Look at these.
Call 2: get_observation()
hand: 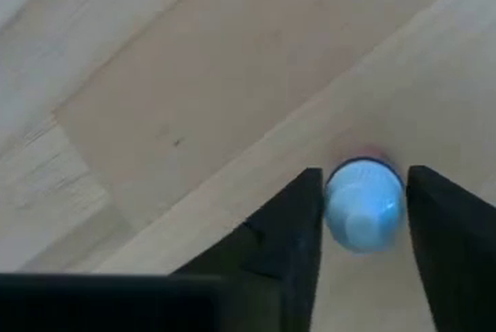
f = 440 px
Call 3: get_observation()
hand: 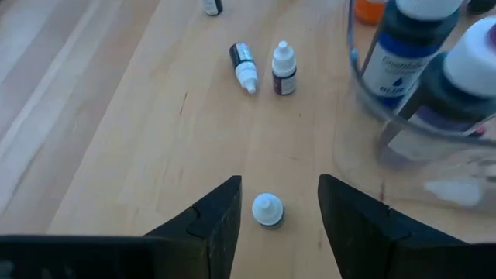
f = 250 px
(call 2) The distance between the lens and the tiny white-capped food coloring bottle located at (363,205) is 86 mm.
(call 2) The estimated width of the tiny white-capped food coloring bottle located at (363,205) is 16 mm.
